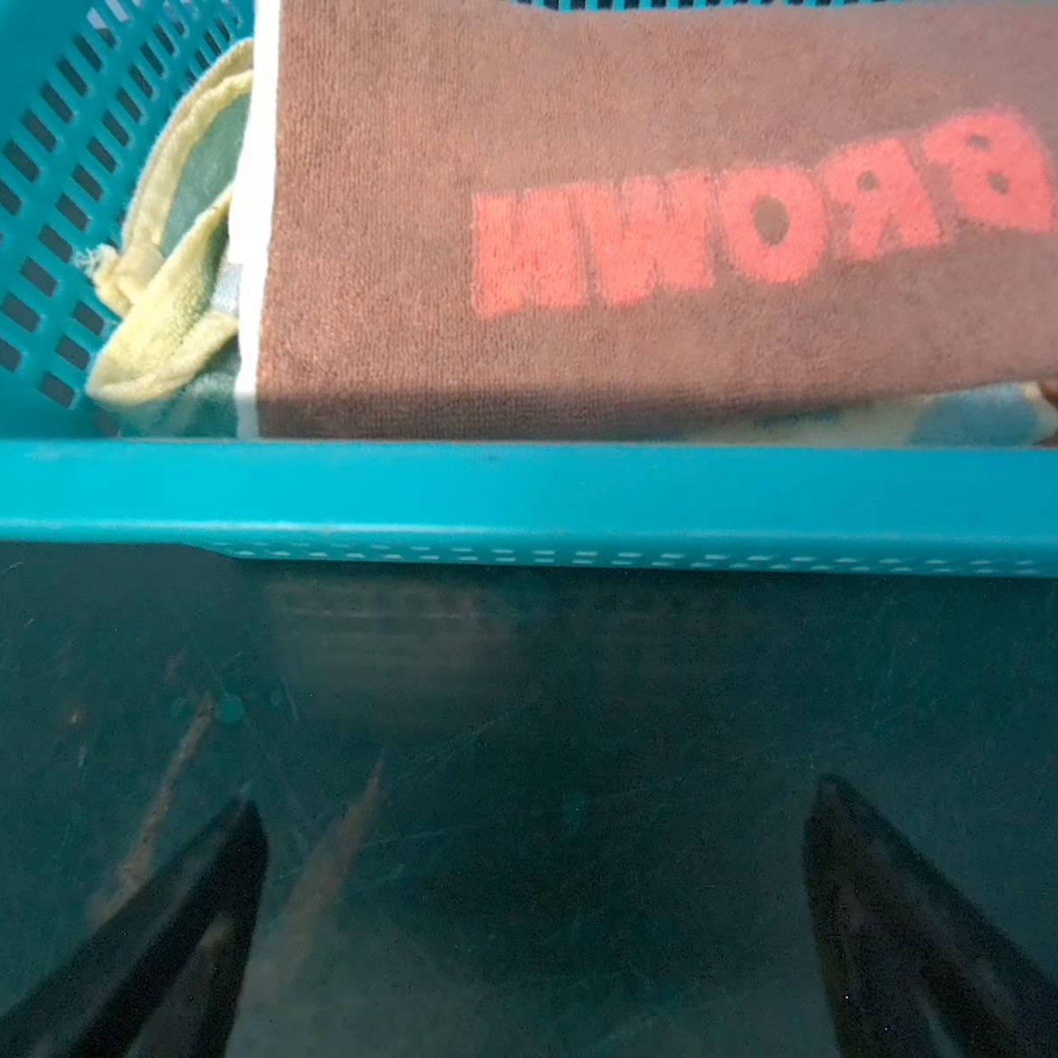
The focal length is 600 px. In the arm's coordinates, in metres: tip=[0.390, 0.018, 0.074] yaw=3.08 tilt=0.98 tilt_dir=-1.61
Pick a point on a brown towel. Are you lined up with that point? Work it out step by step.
Brown towel: pixel (710, 210)
Spot straight below the gripper: (511, 839)
Offset right in the image ~ 0.056 m
Offset up in the image ~ 0.135 m
Image right, in the arm's axes = (cos(yaw), sin(yaw)) = (cos(3.08), sin(3.08)) = (-0.998, 0.062)
Image up, in the arm's axes = (-sin(yaw), cos(yaw)) = (-0.062, -0.998)
Move = offset right * image right + offset up * image up = 0.056 * (-0.998, 0.062) + 0.135 * (-0.062, -0.998) = (-0.064, -0.131) m
Goal = tip + move = (0.390, 0.018) + (-0.064, -0.131) = (0.326, -0.113) m
Distance to move = sqrt((-0.064)**2 + (-0.131)**2) = 0.146 m
Lined up (within 0.02 m)? 0.146 >= 0.02, so no
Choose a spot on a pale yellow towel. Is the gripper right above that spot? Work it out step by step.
Pale yellow towel: pixel (170, 302)
Spot straight below the gripper: (511, 839)
Offset right in the image ~ -0.080 m
Offset up in the image ~ 0.108 m
Image right, in the arm's axes = (cos(yaw), sin(yaw)) = (cos(3.08), sin(3.08)) = (-0.998, 0.062)
Image up, in the arm's axes = (-sin(yaw), cos(yaw)) = (-0.062, -0.998)
Move = offset right * image right + offset up * image up = -0.080 * (-0.998, 0.062) + 0.108 * (-0.062, -0.998) = (0.073, -0.113) m
Goal = tip + move = (0.390, 0.018) + (0.073, -0.113) = (0.463, -0.095) m
Distance to move = sqrt(0.073**2 + (-0.113)**2) = 0.135 m
Lined up (within 0.02 m)? 0.135 >= 0.02, so no
